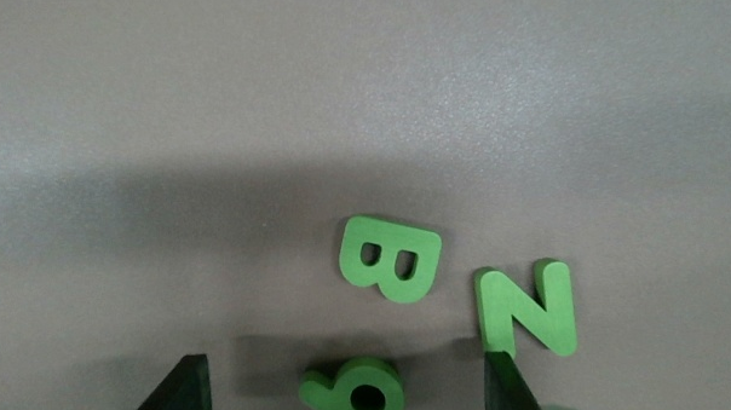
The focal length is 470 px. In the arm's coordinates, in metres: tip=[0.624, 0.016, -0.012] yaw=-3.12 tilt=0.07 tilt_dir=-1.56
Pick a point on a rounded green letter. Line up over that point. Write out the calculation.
Rounded green letter: at (355, 397)
Where the gripper would land: (348, 360)
Error right in the picture ≈ 0.003 m
Error up in the picture ≈ -0.010 m
Picture right, in the arm's axes = (cos(yaw), sin(yaw)) = (cos(-3.12), sin(-3.12)) = (-1.000, -0.022)
Picture up, in the arm's axes = (-sin(yaw), cos(yaw)) = (0.022, -1.000)
Move = error right × picture right + error up × picture up = 0.003 × (-1.000, -0.022) + (-0.010) × (0.022, -1.000) = (-0.003, 0.010) m
Goal = tip + move = (0.624, 0.016) + (-0.003, 0.010) = (0.621, 0.026) m
Length of the move = √((-0.003)² + 0.010²) = 0.010 m
Lined up to begin with (within 0.02 m)? 0.010 < 0.02, so yes
